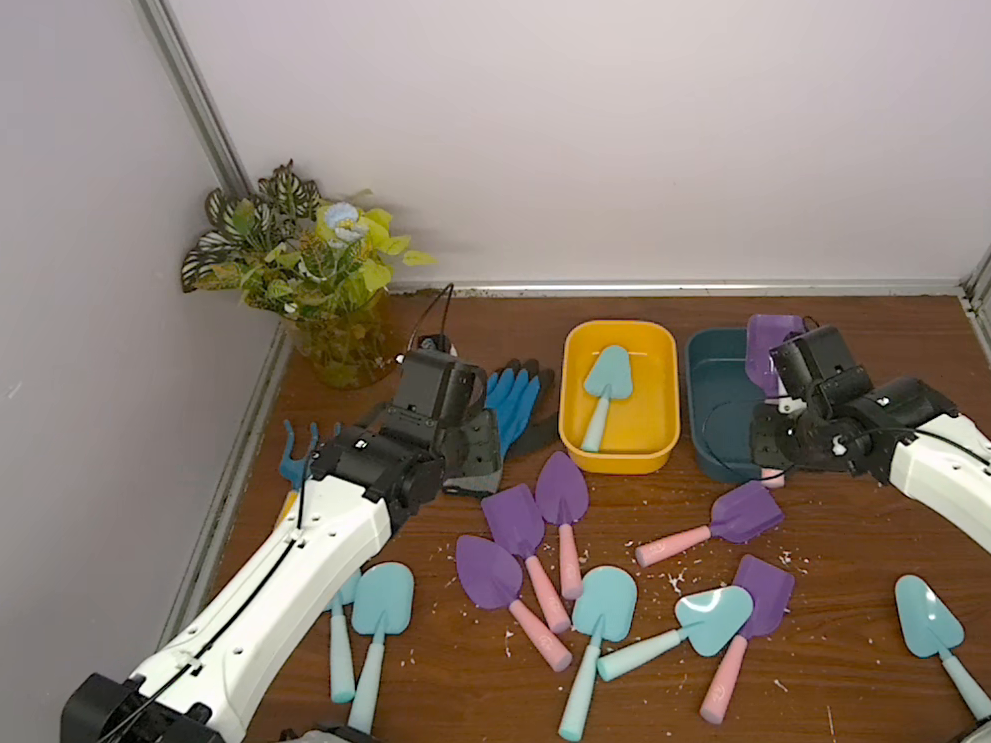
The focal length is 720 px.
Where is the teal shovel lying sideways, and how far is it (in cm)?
(707, 619), 87.5 cm
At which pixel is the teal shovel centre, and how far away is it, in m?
(604, 603), 0.884 m
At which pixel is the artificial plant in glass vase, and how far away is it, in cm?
(319, 260), 99.6 cm
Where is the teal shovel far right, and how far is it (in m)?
(930, 629), 0.857 m
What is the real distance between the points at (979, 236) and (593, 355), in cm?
64.7
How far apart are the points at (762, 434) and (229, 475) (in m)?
0.79
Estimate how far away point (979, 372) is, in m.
1.14
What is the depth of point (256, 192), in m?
1.08
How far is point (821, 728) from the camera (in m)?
0.80
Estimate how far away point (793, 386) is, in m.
0.67
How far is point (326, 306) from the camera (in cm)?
105.8
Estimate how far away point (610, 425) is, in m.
1.05
